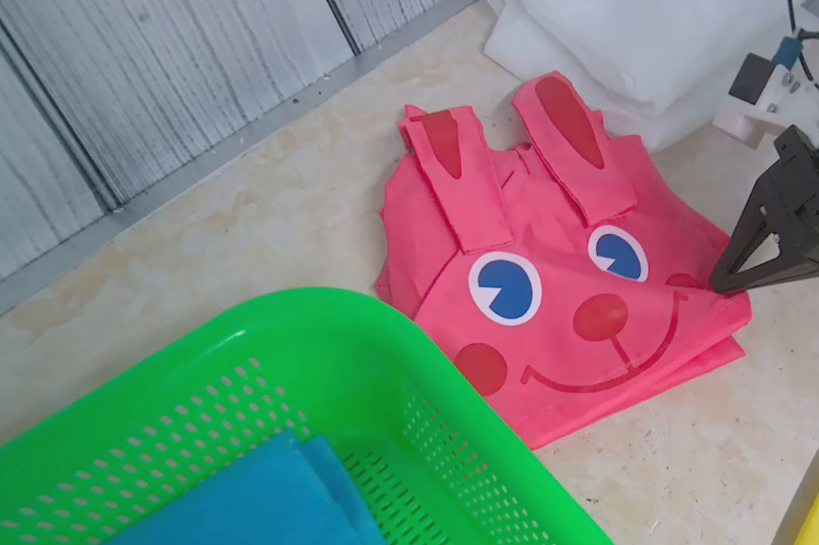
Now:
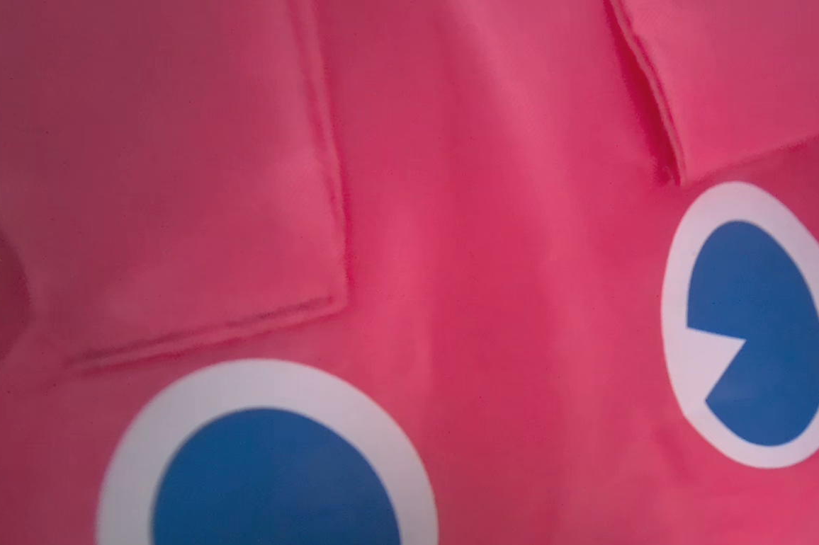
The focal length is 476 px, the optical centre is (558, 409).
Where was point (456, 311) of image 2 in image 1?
[534, 255]
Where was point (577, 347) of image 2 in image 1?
[564, 262]
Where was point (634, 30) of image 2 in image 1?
[568, 195]
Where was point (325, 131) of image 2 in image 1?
[503, 221]
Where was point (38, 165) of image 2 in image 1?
[453, 232]
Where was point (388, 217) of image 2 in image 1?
[517, 237]
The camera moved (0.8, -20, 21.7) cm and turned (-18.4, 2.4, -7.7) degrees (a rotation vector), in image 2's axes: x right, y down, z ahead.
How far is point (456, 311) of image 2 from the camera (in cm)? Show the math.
Match in image 1: (534, 255)
Lens distortion: small, but non-square pixels can throw off triangulation
Depth by eye ≈ 8.5 cm
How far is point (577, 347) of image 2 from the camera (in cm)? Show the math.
Match in image 1: (564, 262)
Lens distortion: small, but non-square pixels can throw off triangulation
Depth by eye ≈ 9.1 cm
